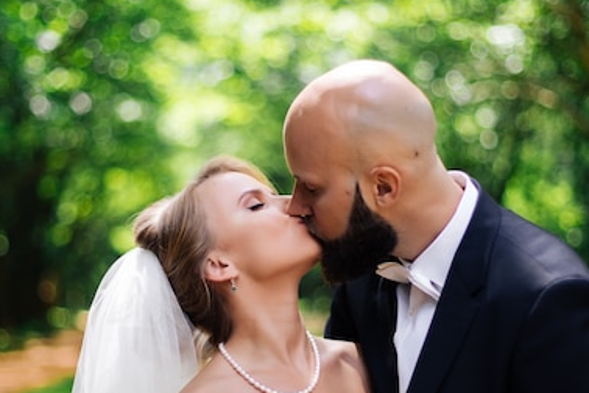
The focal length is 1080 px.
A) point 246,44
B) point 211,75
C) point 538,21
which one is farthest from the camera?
point 211,75

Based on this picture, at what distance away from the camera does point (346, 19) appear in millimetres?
24527

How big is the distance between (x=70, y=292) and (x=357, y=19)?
31.1 m

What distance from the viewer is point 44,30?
17467 mm

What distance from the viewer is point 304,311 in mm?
49609

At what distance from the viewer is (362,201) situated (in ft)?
10.7

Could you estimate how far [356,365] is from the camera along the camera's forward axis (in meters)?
3.72

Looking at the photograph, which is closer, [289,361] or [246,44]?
[289,361]

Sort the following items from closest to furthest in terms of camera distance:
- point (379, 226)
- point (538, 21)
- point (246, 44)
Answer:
point (379, 226) < point (538, 21) < point (246, 44)

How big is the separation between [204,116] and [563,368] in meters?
39.1

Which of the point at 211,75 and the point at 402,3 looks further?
the point at 211,75

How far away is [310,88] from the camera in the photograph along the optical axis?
3.33m

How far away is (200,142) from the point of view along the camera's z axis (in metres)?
45.3

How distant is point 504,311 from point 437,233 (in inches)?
14.2

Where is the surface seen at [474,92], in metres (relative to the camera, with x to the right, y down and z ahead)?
(4.28, -2.46, 25.70)

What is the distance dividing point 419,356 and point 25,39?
47.4 feet

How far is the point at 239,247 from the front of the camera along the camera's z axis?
3.56 m

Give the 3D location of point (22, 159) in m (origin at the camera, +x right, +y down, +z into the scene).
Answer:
(-7.18, -0.97, 28.50)

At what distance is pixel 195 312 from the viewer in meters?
3.72

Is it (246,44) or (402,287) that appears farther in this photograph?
(246,44)

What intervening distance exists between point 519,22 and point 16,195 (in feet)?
58.3

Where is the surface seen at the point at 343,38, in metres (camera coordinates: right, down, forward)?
(1.19, -3.84, 26.29)

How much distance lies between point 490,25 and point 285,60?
8.58 metres
